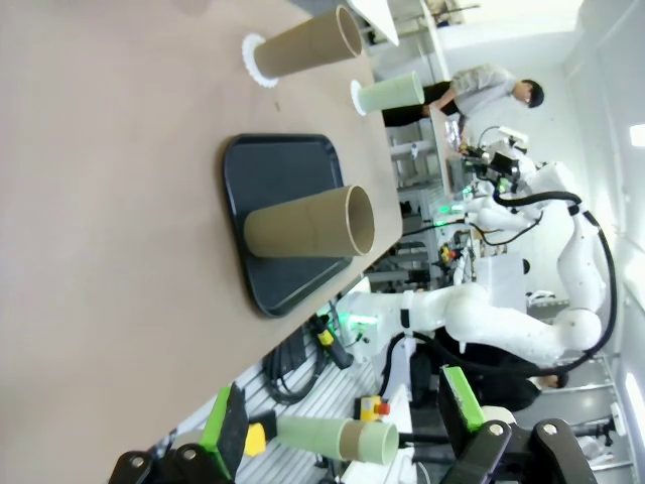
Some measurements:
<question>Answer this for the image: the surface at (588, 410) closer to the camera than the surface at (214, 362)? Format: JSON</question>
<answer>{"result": false}</answer>
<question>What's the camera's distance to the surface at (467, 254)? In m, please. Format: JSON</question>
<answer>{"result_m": 2.69}</answer>
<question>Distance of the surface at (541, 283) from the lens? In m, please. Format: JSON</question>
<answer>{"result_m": 4.48}</answer>
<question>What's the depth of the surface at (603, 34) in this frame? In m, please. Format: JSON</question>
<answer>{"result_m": 2.46}</answer>
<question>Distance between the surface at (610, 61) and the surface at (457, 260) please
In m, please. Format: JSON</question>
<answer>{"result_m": 2.80}</answer>
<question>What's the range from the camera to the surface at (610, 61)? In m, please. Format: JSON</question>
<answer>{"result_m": 2.50}</answer>
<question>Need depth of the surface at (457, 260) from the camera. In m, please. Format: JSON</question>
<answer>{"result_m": 2.42}</answer>
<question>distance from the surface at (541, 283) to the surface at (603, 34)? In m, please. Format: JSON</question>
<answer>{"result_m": 3.36}</answer>
